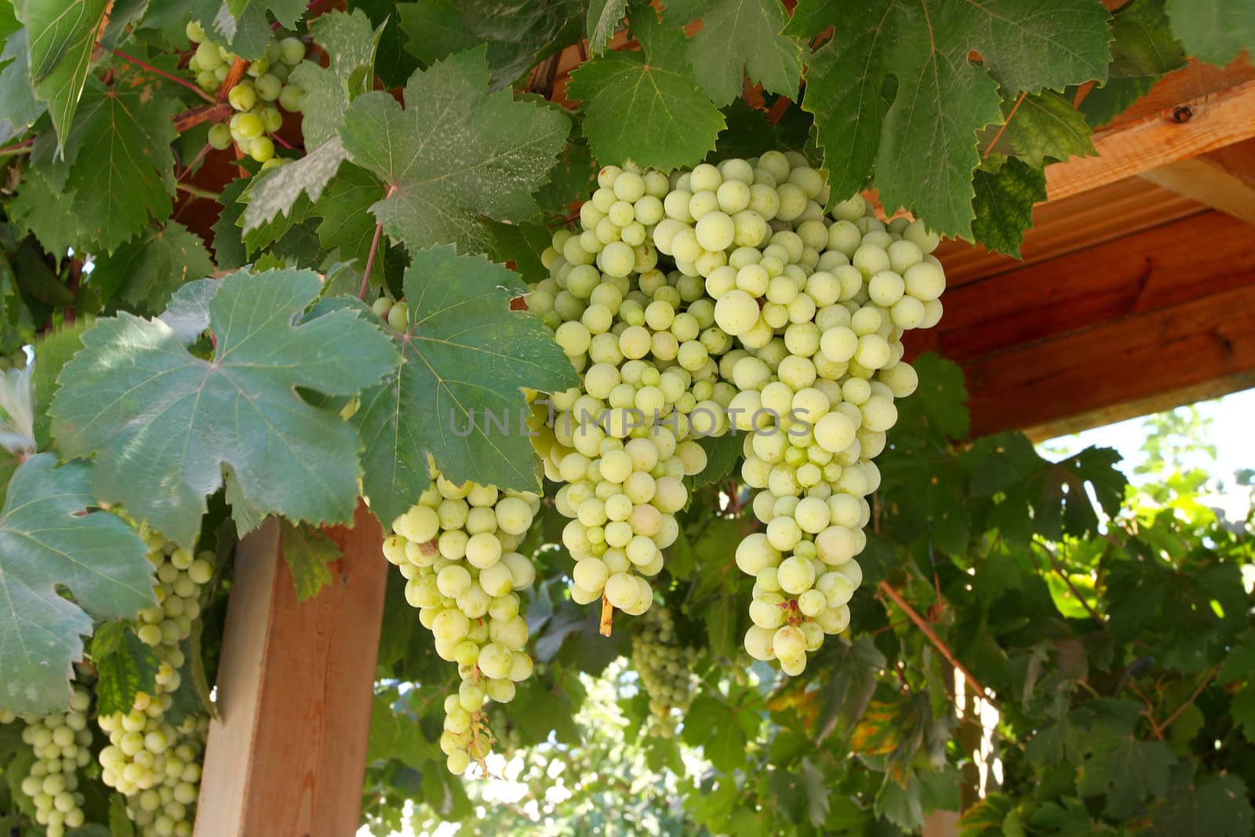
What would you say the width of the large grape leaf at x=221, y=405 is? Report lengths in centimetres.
I'd say 16 centimetres.
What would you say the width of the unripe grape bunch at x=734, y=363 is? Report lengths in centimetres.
I'd say 17 centimetres.
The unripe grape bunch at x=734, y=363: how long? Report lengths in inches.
9 inches or so.
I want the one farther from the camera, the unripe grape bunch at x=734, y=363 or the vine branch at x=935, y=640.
That's the vine branch.
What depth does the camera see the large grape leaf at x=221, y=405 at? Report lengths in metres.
Maybe 0.87 metres.
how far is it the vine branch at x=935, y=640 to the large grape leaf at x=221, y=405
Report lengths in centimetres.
About 92 centimetres, straight-line.
